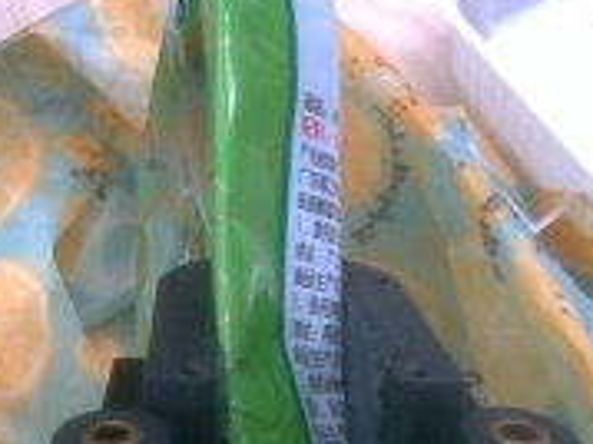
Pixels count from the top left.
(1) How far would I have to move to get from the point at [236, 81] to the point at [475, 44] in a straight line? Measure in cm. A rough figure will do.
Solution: Somewhere around 21 cm.
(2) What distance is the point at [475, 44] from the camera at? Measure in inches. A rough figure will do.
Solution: It's roughly 11 in from the lens.
